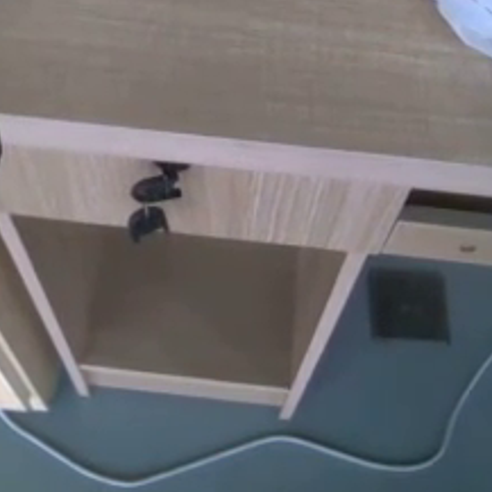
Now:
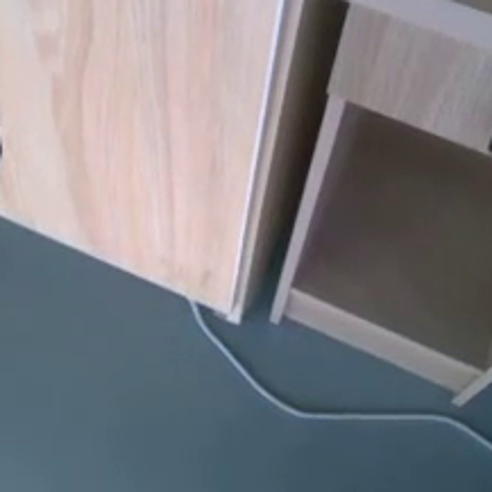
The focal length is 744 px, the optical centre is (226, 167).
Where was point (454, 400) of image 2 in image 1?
[281, 415]
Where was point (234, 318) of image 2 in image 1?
[39, 407]
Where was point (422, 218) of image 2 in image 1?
[201, 246]
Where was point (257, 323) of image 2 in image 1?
[67, 401]
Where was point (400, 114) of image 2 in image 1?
[51, 213]
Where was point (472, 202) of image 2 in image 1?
hidden
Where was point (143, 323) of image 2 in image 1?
out of view
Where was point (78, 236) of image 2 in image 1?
out of view
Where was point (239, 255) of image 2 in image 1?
out of view
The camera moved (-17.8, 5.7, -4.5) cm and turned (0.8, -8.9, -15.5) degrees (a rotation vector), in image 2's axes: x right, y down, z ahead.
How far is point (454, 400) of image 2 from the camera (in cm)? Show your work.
Match in image 1: (281, 415)
Lens distortion: small
With the camera's turn undone = (281, 415) rotated by (-0.8, 8.9, 15.5) degrees = (327, 452)
Parallax in x = 327 - 454 = -127 px
Pixels from centre = 327 - 226 = 101 px
Depth = (focal length * move right - pixels from centre * move ahead) / parallax = (744 * (-17.8) - 101 * (-4.5)) / (-127) = (-13243.2 - (-454.5)) / (-127) = -12788.7 / (-127) = 100.7 cm
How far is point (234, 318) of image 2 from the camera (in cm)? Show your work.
Match in image 1: (39, 407)
Lens distortion: small
With the camera's turn undone = (39, 407) rotated by (-0.8, 8.9, 15.5) degrees = (100, 369)
Parallax in x = 100 - 234 = -134 px
Pixels from centre = 100 - 226 = -126 px
Depth = (focal length * move right - pixels from centre * move ahead) / parallax = (744 * (-17.8) - (-126) * (-4.5)) / (-134) = (-13243.2 - 567) / (-134) = -13810.2 / (-134) = 103.1 cm
